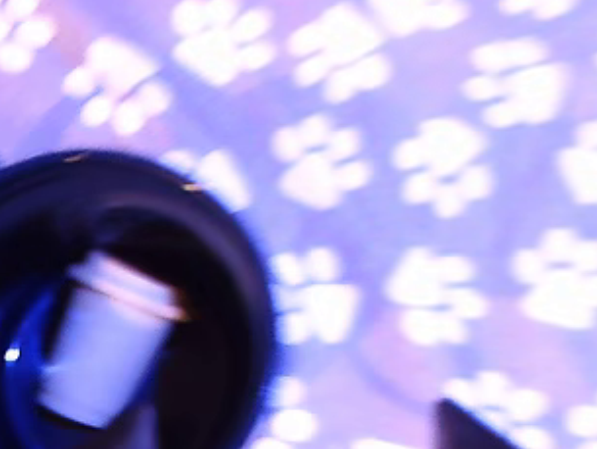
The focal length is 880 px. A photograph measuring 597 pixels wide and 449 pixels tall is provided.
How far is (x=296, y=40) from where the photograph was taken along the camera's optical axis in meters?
0.305

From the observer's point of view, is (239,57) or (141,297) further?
(239,57)

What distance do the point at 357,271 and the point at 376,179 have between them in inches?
1.28

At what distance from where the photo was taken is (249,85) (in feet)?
0.980

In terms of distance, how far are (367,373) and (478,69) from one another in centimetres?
11.3

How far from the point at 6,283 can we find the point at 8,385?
0.025m

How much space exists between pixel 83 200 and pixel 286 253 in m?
0.104

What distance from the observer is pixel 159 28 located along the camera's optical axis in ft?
0.984

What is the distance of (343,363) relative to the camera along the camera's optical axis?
0.278 m

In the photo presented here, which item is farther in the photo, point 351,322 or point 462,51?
point 462,51

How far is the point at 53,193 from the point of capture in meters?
0.189

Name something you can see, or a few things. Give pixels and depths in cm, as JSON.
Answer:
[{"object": "pale coffee capsule", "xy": [100, 334], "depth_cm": 21.0}, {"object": "coffee cup", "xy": [245, 312], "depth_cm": 18.6}]

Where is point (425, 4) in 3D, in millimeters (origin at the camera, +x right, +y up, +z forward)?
(45, 77, 315)

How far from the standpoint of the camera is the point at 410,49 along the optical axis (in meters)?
0.310

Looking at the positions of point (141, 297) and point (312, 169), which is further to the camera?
point (312, 169)

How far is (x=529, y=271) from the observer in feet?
0.965

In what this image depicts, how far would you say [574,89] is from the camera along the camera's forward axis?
313 millimetres

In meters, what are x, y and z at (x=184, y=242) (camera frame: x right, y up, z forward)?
(-0.025, -0.004, 0.194)
